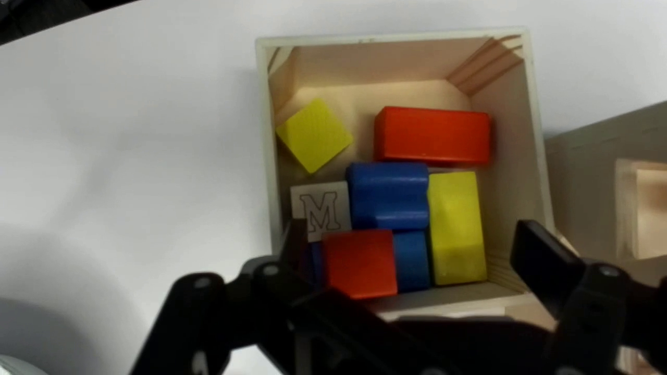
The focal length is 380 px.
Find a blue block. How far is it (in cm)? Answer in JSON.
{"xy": [387, 185], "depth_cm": 20.1}
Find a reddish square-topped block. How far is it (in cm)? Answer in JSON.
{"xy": [357, 250], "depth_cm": 18.7}
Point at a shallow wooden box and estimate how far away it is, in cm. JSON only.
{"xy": [461, 71], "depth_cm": 22.4}
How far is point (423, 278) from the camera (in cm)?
20.1
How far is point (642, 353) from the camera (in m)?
0.117
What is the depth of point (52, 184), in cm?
21.5
